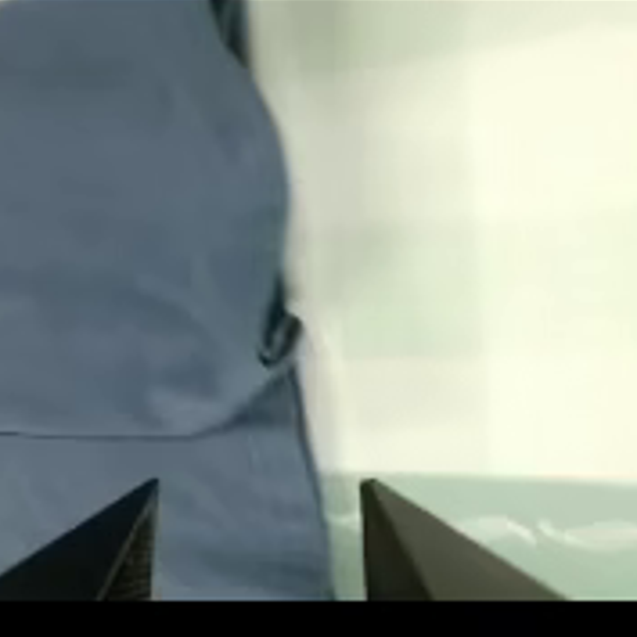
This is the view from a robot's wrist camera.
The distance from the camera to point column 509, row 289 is 22.6 centimeters.
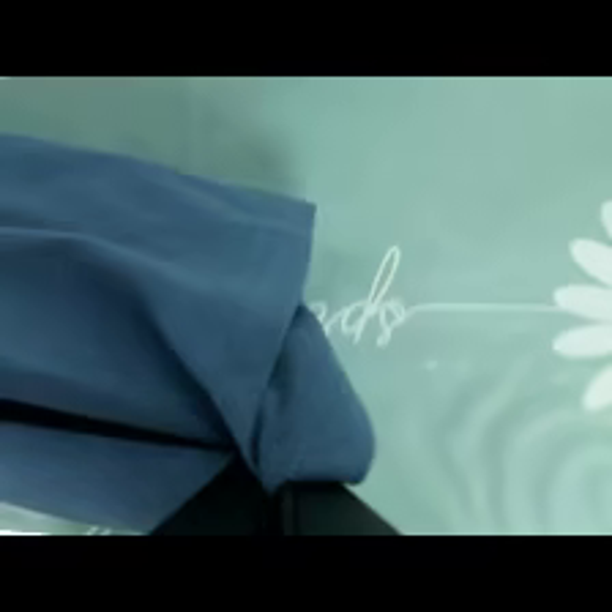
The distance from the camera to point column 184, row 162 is 30.9 centimeters.
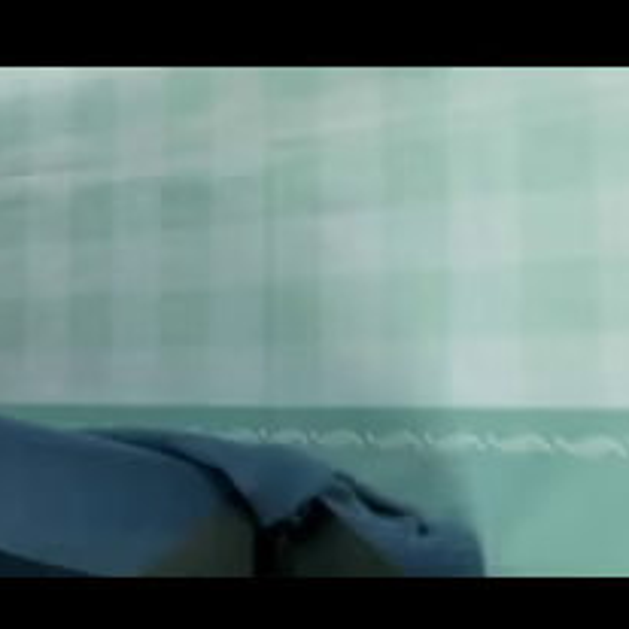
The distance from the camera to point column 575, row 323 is 40.1 centimeters.
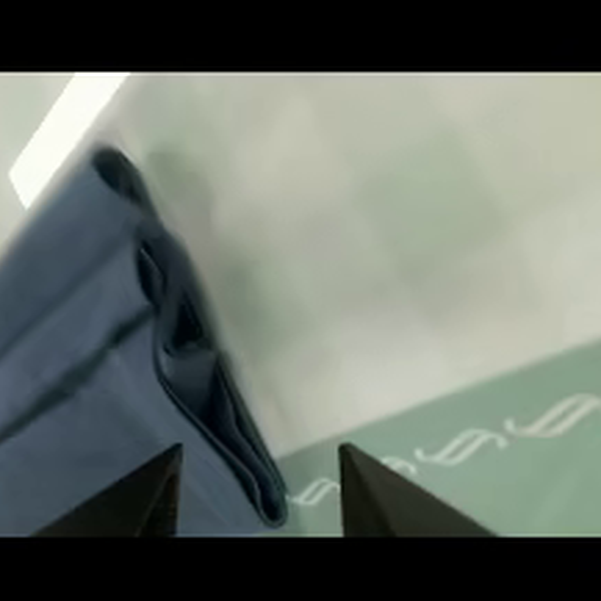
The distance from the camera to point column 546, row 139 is 19.7 centimeters.
